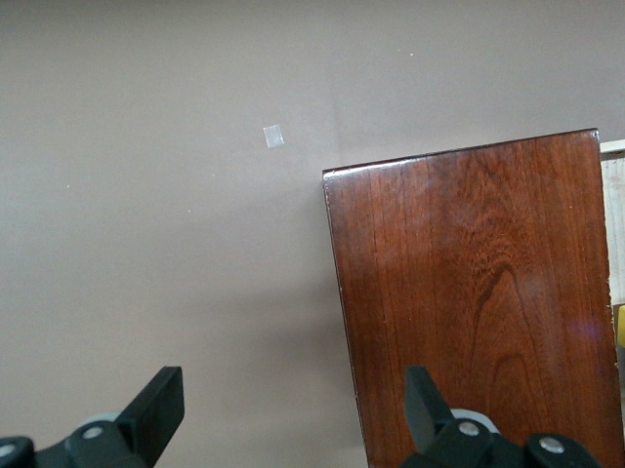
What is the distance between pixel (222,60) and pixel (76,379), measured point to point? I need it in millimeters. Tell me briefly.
The Euclidean distance from pixel (222,60) to pixel (76,379) measures 534 mm.
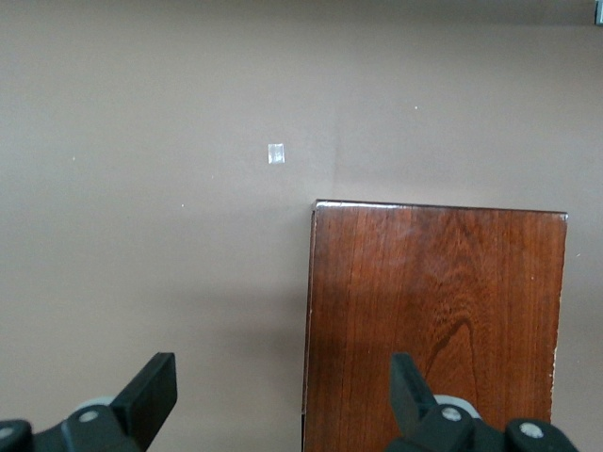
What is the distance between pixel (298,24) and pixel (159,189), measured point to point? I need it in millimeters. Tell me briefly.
The Euclidean distance from pixel (298,24) to pixel (159,189) measures 332 mm.
